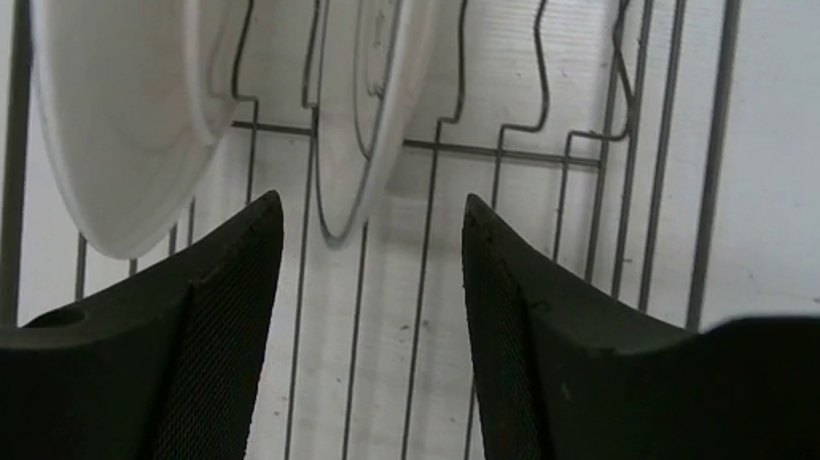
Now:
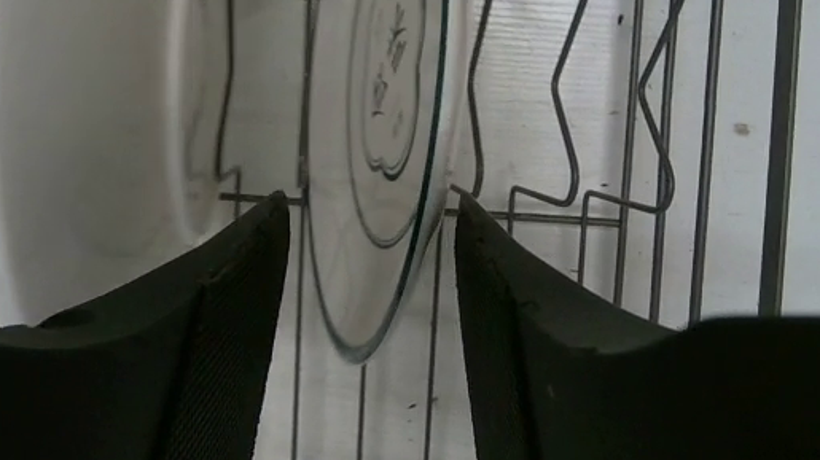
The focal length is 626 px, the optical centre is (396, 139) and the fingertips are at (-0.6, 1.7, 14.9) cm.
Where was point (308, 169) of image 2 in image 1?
[317, 102]
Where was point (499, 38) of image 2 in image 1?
out of view
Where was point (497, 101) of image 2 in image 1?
[494, 50]
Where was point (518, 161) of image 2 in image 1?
[511, 107]
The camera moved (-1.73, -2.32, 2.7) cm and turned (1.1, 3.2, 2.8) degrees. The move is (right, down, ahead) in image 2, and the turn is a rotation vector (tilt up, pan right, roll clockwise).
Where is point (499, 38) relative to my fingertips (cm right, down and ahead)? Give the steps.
Match in image 1: out of view, so can't triangulate
Depth ~ 28.8 cm
Right of the camera = (x - centre x) * depth / focal length = (499 - 396) * 28.8 / 626 = 4.7 cm
Down from the camera = (y - centre y) * depth / focal length = (38 - 139) * 28.8 / 626 = -4.6 cm
Offset = (right, down, depth) - fingertips = (4.7, -4.6, 28.8) - (-0.6, 1.7, 14.9) = (5.3, -6.3, 13.9) cm
Between the fingers? no
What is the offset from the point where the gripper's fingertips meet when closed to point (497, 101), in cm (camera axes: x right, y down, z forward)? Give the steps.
Match in image 1: (494, 50)
Lens distortion: small
Corrected for the turn = (494, 50) rotated by (-1.1, -3.2, -2.8) degrees = (454, 59)
Parallax in x = 454 - 497 = -43 px
Pixels from centre = 454 - 396 = 58 px
Depth = (focal length * move right - pixels from centre * move ahead) / parallax = (626 * (-1.73) - 58 * 2.7) / (-43) = (-1082.98 - 156.6) / (-43) = -1239.58 / (-43) = 28.8 cm
Right of the camera = (x - centre x) * depth / focal length = (497 - 396) * 28.8 / 626 = 4.6 cm
Down from the camera = (y - centre y) * depth / focal length = (101 - 139) * 28.8 / 626 = -1.7 cm
Offset = (right, down, depth) - fingertips = (4.6, -1.7, 28.8) - (-0.6, 1.7, 14.9) = (5.2, -3.4, 13.9) cm
Between the fingers? no
